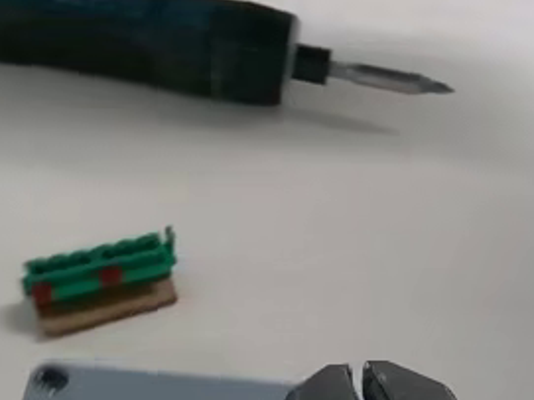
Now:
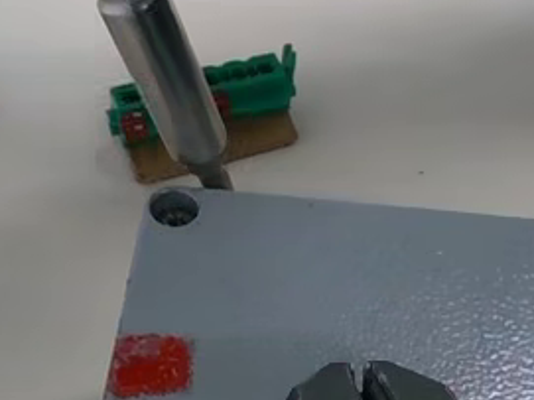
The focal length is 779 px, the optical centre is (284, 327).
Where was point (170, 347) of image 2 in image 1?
out of view
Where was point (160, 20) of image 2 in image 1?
moved
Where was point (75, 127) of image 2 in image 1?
out of view
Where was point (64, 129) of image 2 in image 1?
out of view
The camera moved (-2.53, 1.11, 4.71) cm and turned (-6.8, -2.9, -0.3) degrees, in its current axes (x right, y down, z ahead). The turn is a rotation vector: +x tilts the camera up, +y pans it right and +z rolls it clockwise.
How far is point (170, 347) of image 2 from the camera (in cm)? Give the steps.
Match in image 1: out of view, so can't triangulate
Depth by eye: about 10.4 cm
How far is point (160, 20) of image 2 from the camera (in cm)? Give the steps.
Match in image 1: it moved, so can't triangulate
Depth by eye: about 11.3 cm
